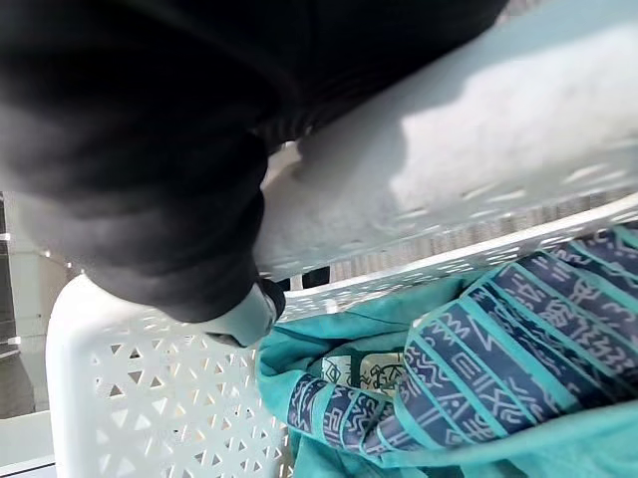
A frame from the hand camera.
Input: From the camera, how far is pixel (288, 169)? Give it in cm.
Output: 7.2 cm
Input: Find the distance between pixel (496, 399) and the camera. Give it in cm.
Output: 11.1 cm
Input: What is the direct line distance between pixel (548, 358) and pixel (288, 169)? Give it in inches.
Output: 4.5 in
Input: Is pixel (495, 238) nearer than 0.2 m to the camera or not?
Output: yes
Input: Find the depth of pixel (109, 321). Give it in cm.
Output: 11.3 cm
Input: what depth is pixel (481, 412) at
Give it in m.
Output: 0.113 m
